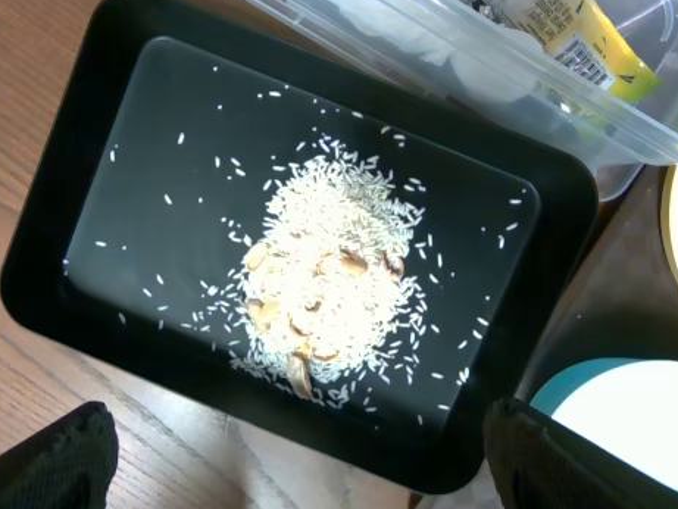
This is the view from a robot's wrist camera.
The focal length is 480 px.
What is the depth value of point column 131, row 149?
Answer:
About 0.272 metres.
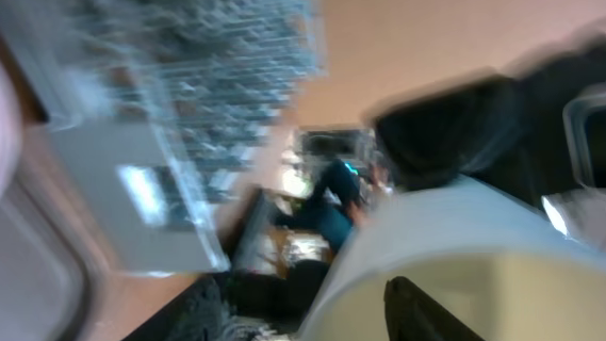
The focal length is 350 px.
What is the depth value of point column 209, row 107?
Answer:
About 0.436 metres.
